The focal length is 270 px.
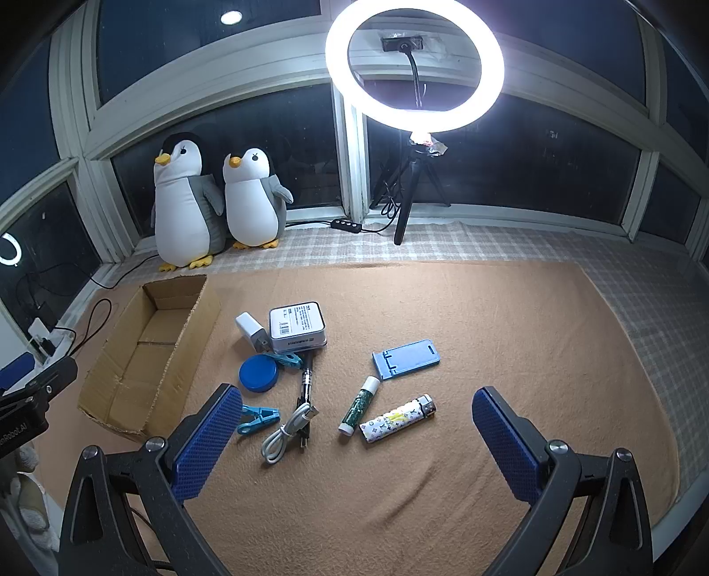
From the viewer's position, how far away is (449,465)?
229 millimetres

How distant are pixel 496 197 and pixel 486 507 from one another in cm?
63.8

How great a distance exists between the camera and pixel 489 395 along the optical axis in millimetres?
94

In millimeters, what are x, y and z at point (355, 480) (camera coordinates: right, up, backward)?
(-1, -168, -227)

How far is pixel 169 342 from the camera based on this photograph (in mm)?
359

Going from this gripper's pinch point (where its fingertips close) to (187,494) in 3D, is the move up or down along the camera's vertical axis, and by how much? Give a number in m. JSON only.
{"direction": "down", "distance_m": 0.021}

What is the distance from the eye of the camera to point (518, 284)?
0.407 metres

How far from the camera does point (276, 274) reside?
0.468m

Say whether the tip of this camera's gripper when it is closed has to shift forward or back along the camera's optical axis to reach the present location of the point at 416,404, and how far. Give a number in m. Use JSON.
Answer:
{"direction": "forward", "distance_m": 0.141}

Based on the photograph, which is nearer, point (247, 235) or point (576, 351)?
point (576, 351)

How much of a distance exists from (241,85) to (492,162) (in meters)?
0.558

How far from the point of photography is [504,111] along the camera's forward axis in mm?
418

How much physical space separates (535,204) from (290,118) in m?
0.627

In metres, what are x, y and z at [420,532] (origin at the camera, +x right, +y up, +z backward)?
(0.059, -0.207, -0.183)

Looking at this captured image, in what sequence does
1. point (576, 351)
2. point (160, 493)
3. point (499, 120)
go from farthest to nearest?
point (499, 120) → point (576, 351) → point (160, 493)

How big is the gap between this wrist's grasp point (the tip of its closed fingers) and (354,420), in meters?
0.153

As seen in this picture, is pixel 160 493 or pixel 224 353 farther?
pixel 224 353

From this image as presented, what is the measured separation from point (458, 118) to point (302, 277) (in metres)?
0.373

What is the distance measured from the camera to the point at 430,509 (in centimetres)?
19.8

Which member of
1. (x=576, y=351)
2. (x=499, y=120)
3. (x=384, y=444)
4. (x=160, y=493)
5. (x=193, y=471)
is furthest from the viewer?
(x=499, y=120)

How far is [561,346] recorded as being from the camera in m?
0.309

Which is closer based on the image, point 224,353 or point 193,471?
point 193,471

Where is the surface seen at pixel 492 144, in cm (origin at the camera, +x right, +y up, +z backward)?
(30.6, 36.5, -47.6)

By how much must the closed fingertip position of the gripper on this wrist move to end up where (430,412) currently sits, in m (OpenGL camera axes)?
(0.078, -0.074, -0.135)

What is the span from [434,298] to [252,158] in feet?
1.327

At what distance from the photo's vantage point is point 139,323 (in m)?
0.371

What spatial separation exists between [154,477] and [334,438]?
0.233m
